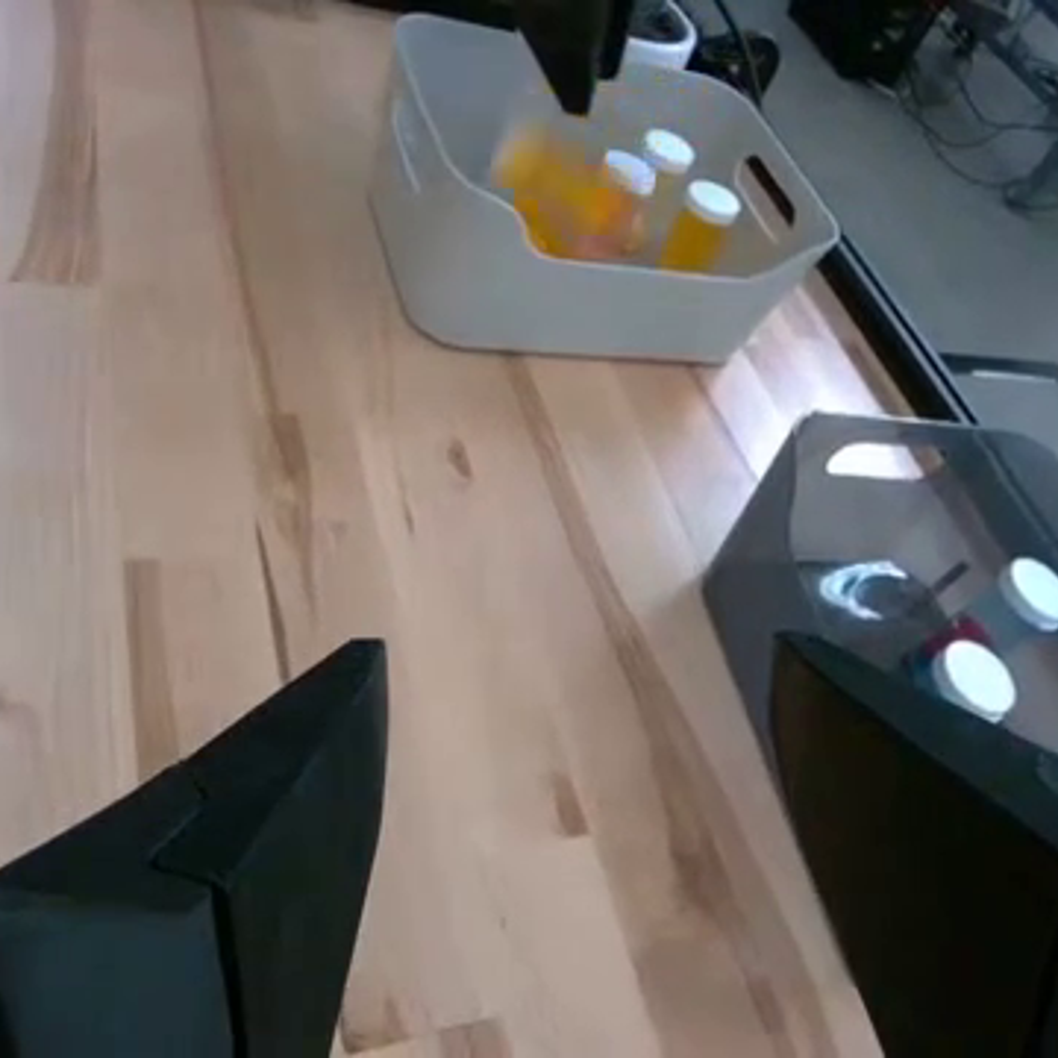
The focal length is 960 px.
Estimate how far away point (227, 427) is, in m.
0.348
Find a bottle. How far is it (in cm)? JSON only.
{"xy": [700, 230], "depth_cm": 45.2}
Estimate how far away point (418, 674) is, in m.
0.312
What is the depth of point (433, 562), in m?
0.342
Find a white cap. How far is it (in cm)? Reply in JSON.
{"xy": [974, 680], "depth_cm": 30.2}
